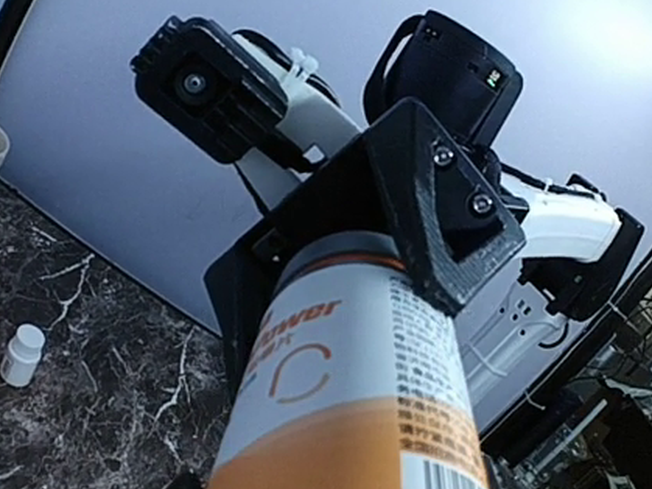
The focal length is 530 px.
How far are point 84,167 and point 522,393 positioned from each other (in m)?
0.77

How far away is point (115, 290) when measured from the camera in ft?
2.19

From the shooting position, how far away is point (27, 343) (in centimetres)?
42.9

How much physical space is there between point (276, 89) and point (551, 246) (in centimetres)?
29.7

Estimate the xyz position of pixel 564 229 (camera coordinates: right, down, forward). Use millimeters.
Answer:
(187, -10, 393)

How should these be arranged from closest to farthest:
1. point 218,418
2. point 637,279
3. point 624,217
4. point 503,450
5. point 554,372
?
1. point 624,217
2. point 218,418
3. point 637,279
4. point 554,372
5. point 503,450

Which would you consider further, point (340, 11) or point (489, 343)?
point (340, 11)

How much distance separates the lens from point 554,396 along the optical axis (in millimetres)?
812

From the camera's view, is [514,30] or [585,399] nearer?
[514,30]

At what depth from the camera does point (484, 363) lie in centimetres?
53.8

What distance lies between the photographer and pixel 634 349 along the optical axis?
784 millimetres

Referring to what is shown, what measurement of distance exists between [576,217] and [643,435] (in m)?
3.46

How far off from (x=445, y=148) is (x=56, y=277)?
58.1 centimetres

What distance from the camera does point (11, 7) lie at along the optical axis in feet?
2.07

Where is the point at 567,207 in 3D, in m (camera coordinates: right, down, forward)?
(0.190, -0.027, 0.392)

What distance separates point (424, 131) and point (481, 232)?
39 mm

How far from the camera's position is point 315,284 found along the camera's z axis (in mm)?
121

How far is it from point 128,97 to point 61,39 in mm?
142

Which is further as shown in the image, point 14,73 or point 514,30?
point 14,73

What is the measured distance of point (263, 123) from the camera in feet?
0.62

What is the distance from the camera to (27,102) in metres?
0.70

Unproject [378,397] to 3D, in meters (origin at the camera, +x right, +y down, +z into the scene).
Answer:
(0.008, 0.024, 0.083)

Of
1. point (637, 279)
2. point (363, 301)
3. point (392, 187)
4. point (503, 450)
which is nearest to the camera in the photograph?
point (363, 301)
